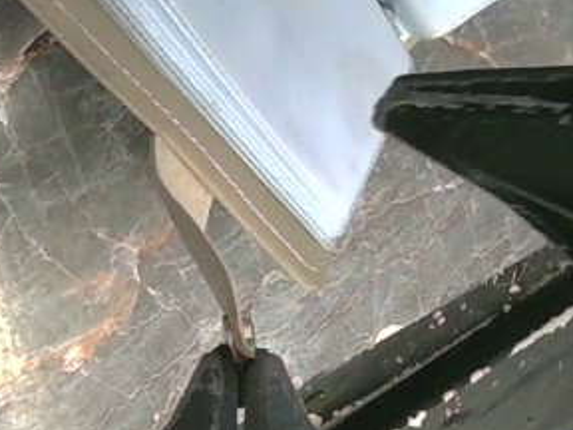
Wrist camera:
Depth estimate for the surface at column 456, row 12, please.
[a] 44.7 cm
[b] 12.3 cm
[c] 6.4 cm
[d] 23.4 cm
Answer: d
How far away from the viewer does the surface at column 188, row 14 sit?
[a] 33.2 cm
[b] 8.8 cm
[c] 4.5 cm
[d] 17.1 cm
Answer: d
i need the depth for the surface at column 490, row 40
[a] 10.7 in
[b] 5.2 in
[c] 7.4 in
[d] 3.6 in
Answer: a
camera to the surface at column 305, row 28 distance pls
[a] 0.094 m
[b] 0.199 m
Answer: b
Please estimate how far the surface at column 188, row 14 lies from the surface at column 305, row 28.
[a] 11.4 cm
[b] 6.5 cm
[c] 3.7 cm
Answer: c
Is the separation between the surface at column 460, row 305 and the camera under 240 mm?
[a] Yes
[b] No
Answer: b
